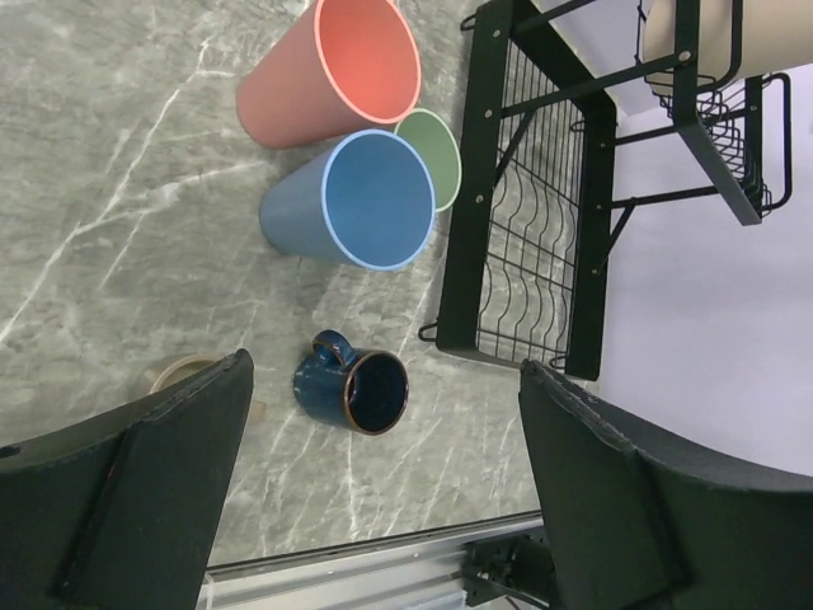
How far is the pale green cup at (x=424, y=130) from the pink cup at (x=362, y=81)? Roughly is fine. Don't use digits. -> Sixty-five millimetres.
How far is the dish rack at (x=535, y=235) from the blue cup at (x=357, y=206)? Roughly is fine. Don't use digits. -> Three hundred eighty-three millimetres.
Could you tell me whether the dark navy mug would fit into a gap 100 millimetres wide? Reply YES or NO. -> YES.
How long is the dark navy mug in reality? Roughly is fine. Don't use digits. -> Ninety-three millimetres.
camera to the pale green cup at (x=424, y=130) distance pls
Roughly is fine. Don't use digits. -> Three hundred ninety-seven millimetres.
